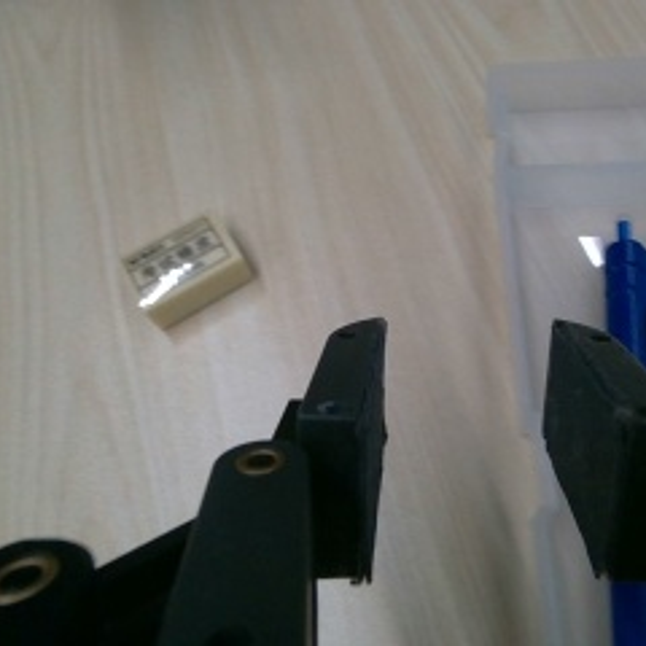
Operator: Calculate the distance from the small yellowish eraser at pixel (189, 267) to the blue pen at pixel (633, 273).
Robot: Around 0.127 metres.
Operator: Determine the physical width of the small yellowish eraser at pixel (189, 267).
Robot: It measures about 0.030 metres.
